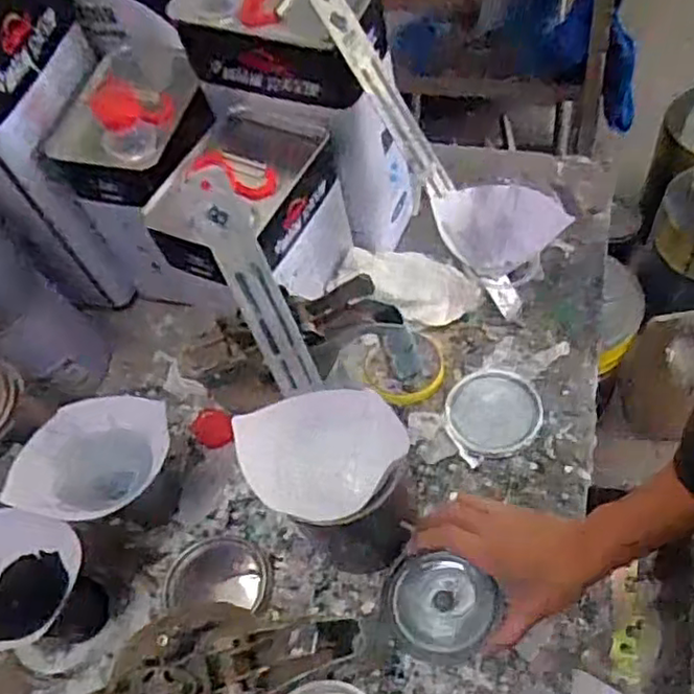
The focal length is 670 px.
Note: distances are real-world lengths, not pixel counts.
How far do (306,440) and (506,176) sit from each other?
18.57 inches

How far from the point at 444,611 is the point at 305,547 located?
15.1 cm

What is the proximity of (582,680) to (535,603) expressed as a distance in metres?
0.250

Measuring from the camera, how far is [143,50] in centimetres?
77.0

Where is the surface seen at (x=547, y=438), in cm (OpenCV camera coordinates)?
(20.1, 9.1, 64.2)

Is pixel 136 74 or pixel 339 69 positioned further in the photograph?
pixel 136 74

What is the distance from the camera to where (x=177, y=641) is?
443mm

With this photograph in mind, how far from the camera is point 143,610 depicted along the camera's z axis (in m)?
0.618

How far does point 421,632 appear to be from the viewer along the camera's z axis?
20.85 inches

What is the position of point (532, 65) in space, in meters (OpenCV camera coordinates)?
(0.304, -0.438, 1.122)

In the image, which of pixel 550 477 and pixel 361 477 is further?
pixel 550 477

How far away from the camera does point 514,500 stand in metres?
0.616

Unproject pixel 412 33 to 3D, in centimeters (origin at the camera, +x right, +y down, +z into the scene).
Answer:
(11.1, -45.4, 109.4)

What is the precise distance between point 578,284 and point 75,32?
544 millimetres

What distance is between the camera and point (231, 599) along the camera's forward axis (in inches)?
23.65

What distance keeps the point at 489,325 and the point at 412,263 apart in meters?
0.110

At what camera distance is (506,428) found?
65.2 centimetres

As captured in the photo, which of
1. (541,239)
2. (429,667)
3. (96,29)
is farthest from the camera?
(96,29)

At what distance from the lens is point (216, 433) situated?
71.5 cm

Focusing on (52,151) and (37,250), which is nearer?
(52,151)

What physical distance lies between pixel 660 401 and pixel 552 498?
80.8 cm

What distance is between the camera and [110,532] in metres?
0.672

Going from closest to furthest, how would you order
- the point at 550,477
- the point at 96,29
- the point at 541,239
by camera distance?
1. the point at 550,477
2. the point at 541,239
3. the point at 96,29
